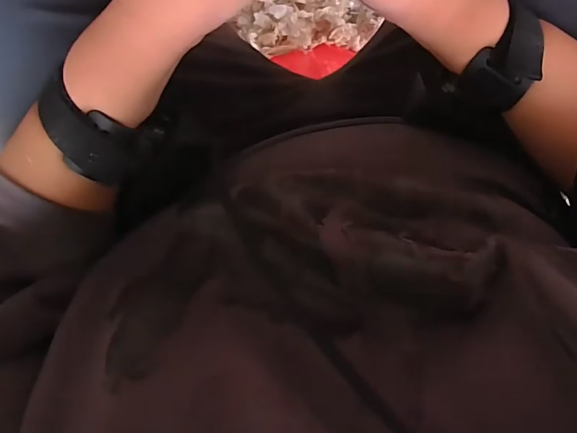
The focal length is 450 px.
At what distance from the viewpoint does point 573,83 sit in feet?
0.68

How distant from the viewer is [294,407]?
0.474 feet

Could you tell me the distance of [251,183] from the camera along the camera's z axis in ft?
0.79

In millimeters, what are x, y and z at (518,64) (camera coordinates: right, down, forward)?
(117, -77, 199)

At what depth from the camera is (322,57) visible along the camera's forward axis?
2.136 feet

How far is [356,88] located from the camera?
1.070 feet

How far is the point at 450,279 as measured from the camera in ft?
0.56

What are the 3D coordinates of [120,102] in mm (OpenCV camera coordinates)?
(-89, -55, 217)

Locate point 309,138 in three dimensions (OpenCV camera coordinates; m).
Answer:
(0.013, -0.047, 0.272)

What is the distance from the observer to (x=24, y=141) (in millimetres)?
214

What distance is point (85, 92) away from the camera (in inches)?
8.14

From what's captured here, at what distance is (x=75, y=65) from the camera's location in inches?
7.99
